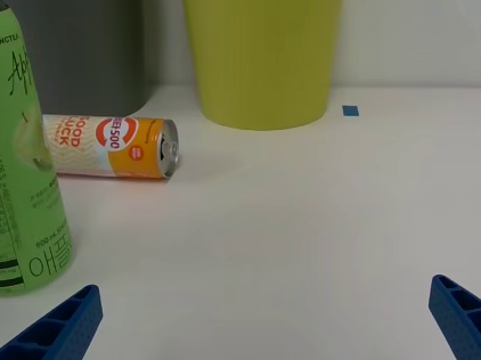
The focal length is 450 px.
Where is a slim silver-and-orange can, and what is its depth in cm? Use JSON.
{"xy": [111, 147], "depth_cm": 37.4}
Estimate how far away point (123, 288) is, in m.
0.274
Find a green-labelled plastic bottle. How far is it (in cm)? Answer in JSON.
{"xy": [24, 174], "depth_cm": 24.4}
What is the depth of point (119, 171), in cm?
38.4
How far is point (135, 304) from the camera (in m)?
0.263
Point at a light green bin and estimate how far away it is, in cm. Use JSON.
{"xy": [263, 10], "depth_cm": 44.0}
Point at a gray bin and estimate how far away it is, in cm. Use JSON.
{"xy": [70, 10], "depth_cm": 45.7}
